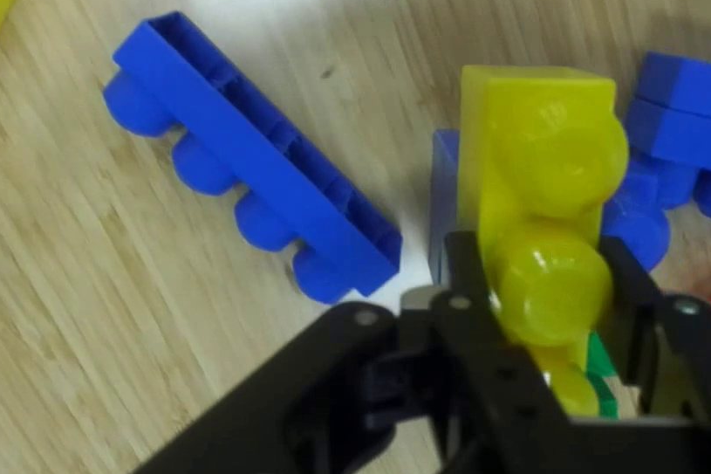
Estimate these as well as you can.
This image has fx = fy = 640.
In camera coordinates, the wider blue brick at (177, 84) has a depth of 216 mm.
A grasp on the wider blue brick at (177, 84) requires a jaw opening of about 37 mm.
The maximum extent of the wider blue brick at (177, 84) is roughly 121 mm.
